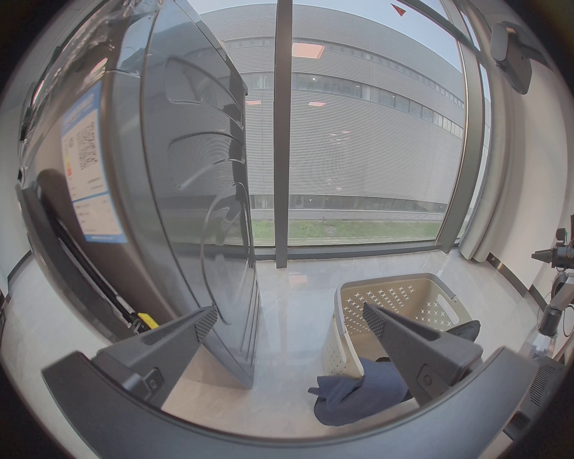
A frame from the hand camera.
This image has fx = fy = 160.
Which is the closer of the two, point (x=386, y=285) or point (x=168, y=127)?
Answer:
Point (x=168, y=127).
Am I right that point (x=344, y=350) is closer to the camera than point (x=282, y=347), or not? Answer yes or no.
Answer:
Yes.
How far is point (x=168, y=127) away from point (x=282, y=347)? Round it.
Answer:
70 cm.
Say the depth of point (x=150, y=158). Round it.
Answer:
8 cm.
How much distance separates the camera from point (x=285, y=278)? Round it.
Answer:
86 cm.
Checking: how far is point (x=356, y=227) from my camera right now? Round it.
Answer:
102 cm.
